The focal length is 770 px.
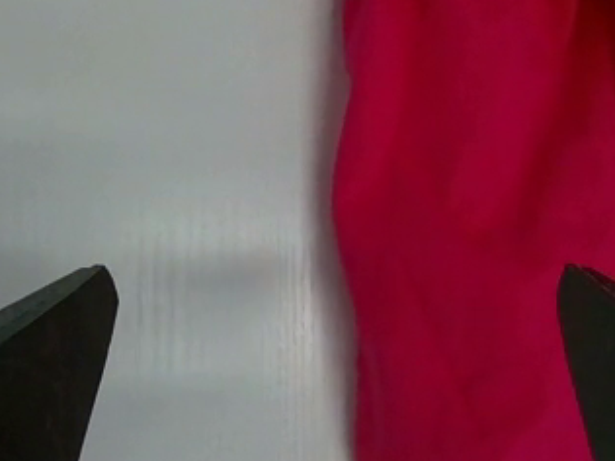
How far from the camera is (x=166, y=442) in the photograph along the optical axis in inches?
9.28

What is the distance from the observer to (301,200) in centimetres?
25.3

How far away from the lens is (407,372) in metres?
0.24

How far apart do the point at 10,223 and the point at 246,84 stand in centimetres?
8.4

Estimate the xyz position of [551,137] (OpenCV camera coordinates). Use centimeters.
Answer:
(8.2, -3.1, 25.3)

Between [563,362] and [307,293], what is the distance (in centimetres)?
8.5

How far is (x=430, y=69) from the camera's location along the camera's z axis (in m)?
0.25

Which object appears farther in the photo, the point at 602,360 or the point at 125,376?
the point at 125,376

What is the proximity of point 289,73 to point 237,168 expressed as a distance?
37mm

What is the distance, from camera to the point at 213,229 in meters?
0.24

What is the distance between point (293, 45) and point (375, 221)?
0.07m

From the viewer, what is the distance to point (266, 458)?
24.4 cm

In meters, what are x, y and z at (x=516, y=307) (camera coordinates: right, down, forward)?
(0.067, 0.025, 0.244)

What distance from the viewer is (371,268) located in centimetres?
24.6

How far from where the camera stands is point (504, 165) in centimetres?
25.0

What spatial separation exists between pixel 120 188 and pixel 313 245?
0.210 ft

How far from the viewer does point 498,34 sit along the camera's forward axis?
249 millimetres

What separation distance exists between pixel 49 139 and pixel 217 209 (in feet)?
0.18

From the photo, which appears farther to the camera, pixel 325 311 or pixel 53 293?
pixel 325 311

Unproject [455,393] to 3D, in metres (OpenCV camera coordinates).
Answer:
(0.047, 0.051, 0.243)

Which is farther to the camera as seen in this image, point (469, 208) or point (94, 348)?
point (469, 208)
